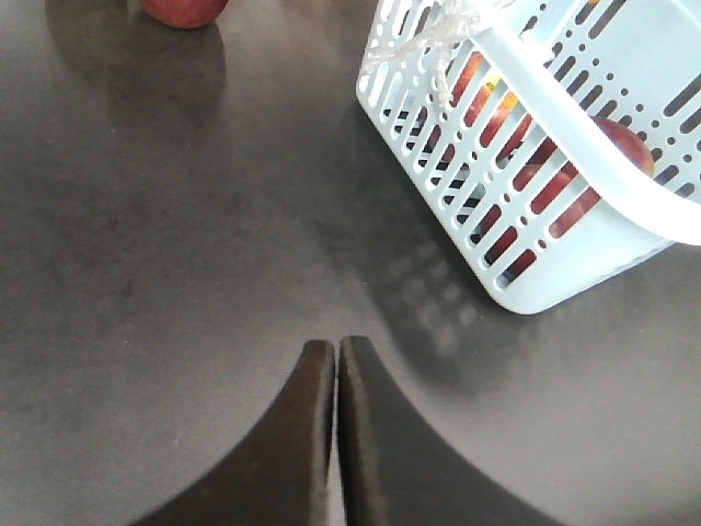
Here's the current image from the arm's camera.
[INFO] camera distance difference the spot at 585,90 vs the spot at 80,272: 0.13 m.
[INFO] camera distance difference the spot at 676,391 vs the spot at 680,224: 0.13 m.
[INFO] camera distance difference the spot at 284,170 vs the spot at 402,448: 0.30 m.
